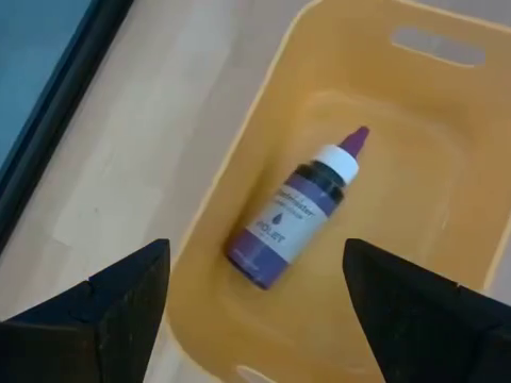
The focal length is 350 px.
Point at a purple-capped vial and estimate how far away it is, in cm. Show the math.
Pixel: (268, 245)
Endpoints: (285, 183), (326, 219)
Span in the image = sqrt((326 - 285)^2 + (219 - 183)^2) = 55 px
Real span ≈ 3.2 cm
Distance from the camera = focal length * real span / span in the image = 350 * 3.2 / 55 = 20.4 cm
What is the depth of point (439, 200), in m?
0.22
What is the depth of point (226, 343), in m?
0.19
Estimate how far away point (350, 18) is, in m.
0.18
